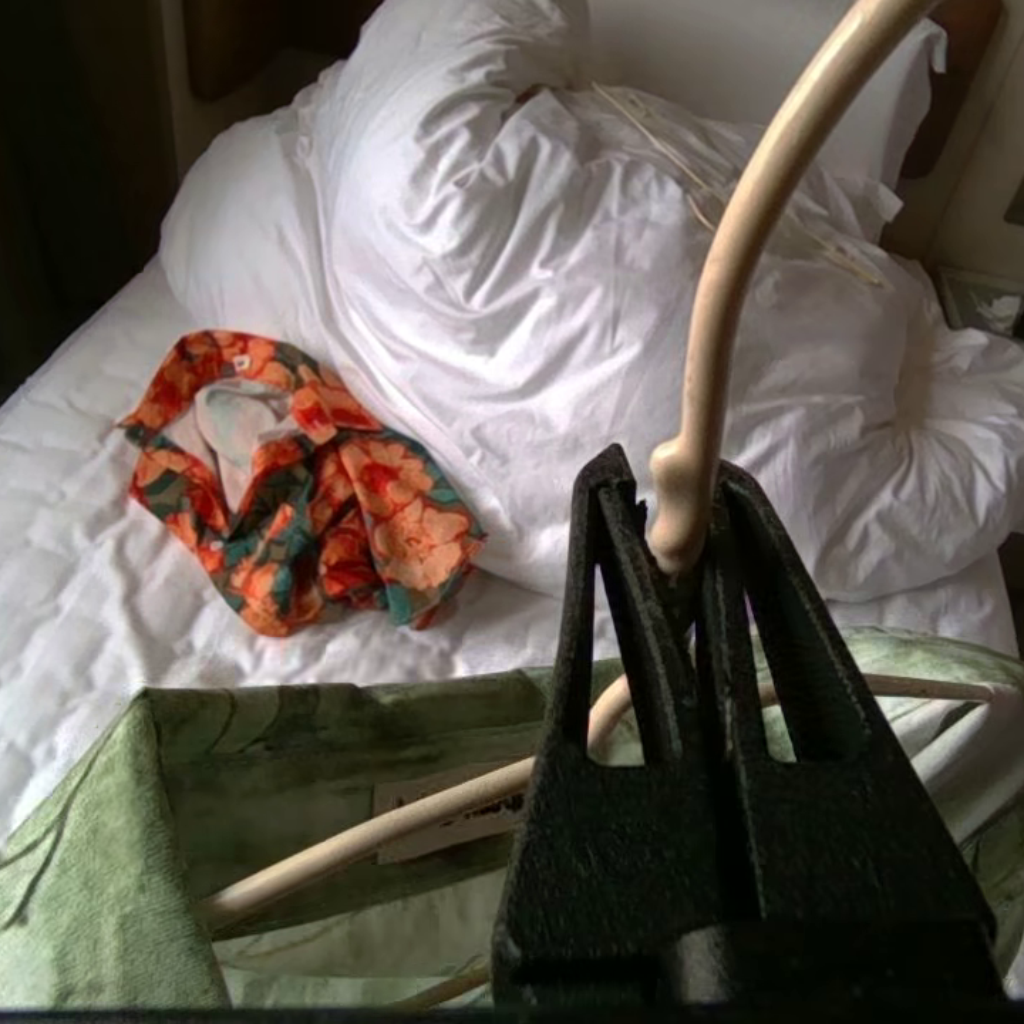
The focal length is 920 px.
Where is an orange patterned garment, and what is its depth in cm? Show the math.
Location: (349, 531)
Endpoints: (216, 586), (364, 410)
Size in the image = √((364 − 216)² + (586 − 410)²) = 230 px
Physical size ≈ 22.8 cm
Depth = focal length × physical size ÷ size in the image = 920 × 22.8 ÷ 230 = 91.2 cm
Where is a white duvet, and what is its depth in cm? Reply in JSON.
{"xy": [444, 225], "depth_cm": 87.0}
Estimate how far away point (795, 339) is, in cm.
94.0
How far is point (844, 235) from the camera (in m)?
1.156
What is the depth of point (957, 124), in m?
1.512
